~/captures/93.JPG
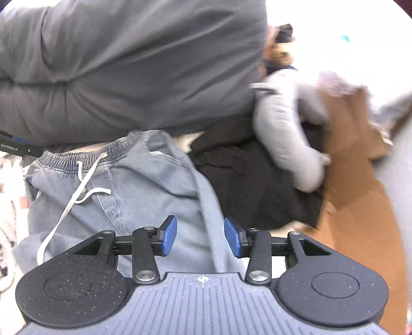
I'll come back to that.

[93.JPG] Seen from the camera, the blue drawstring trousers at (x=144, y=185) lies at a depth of 39.1 centimetres.
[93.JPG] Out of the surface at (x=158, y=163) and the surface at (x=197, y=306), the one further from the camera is the surface at (x=158, y=163).
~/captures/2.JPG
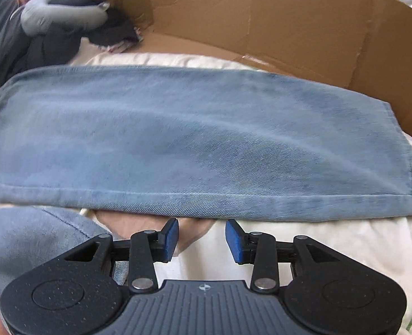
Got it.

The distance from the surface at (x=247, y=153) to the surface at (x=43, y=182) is 25.3 centimetres.
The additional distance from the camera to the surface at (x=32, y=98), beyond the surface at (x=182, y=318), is 23.7 centimetres.
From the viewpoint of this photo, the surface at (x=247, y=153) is 21.5 centimetres away.
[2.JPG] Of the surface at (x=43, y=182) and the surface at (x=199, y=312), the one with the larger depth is the surface at (x=43, y=182).
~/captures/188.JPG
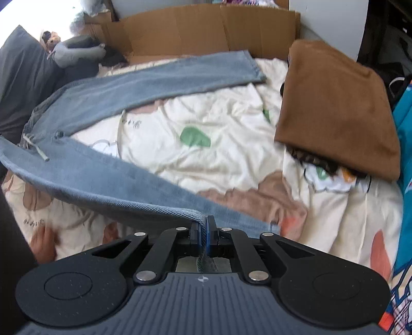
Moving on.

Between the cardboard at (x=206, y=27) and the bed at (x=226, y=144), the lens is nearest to the bed.
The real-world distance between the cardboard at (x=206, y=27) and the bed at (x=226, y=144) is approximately 48.2 centimetres.
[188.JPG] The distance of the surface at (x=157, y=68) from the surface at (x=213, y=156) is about 42.1 centimetres.
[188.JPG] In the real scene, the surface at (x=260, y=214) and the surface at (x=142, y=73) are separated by 56.4 centimetres, point to point.
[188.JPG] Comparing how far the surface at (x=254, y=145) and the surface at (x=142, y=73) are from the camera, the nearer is the surface at (x=254, y=145).
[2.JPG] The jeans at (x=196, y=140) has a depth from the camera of 22.6 centimetres.
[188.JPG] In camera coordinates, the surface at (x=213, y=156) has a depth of 34.1 centimetres.
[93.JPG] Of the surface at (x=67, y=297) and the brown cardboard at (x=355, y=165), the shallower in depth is the surface at (x=67, y=297).
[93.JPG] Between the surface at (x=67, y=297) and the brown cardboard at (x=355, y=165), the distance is 55.4 centimetres.
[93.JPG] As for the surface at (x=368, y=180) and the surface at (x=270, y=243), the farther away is the surface at (x=368, y=180).
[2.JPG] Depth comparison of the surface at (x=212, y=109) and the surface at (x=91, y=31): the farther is the surface at (x=91, y=31).
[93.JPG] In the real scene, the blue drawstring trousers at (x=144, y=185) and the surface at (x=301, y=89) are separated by 42.6 centimetres, point to point.
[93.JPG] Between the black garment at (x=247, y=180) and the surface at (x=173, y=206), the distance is 15.5 centimetres.
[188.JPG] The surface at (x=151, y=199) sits 31.8 centimetres from the camera.
